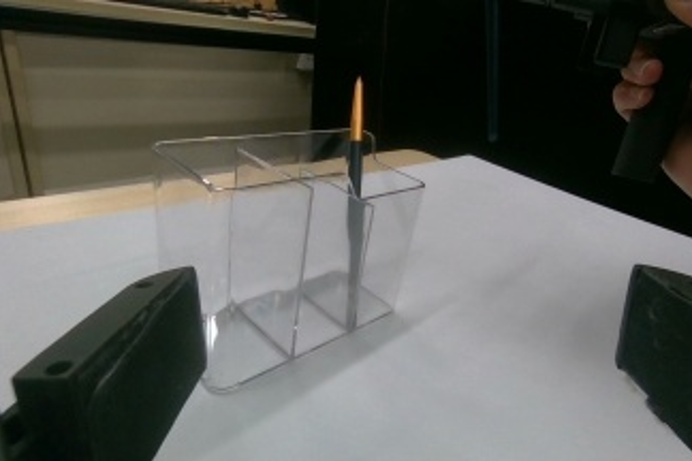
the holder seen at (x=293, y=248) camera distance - 19.9 centimetres.
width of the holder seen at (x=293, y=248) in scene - 12.7 centimetres.
